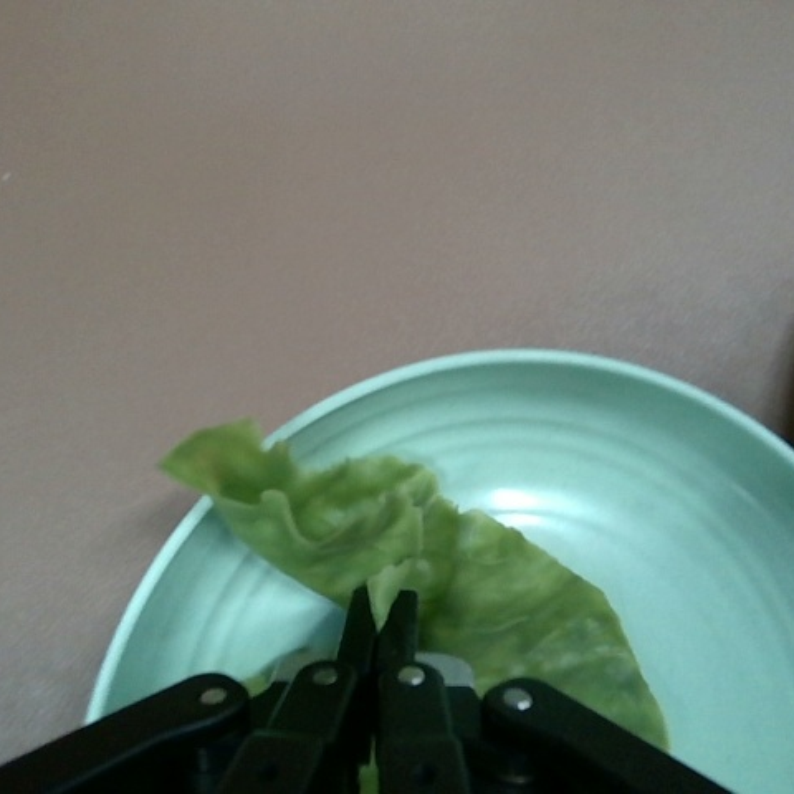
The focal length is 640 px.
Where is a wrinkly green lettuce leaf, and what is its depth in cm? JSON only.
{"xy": [384, 546], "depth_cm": 15.0}
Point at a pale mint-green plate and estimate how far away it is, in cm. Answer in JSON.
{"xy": [717, 497], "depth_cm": 15.9}
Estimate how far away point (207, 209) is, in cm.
18.7
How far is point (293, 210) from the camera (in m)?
0.189
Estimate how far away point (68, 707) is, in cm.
15.8
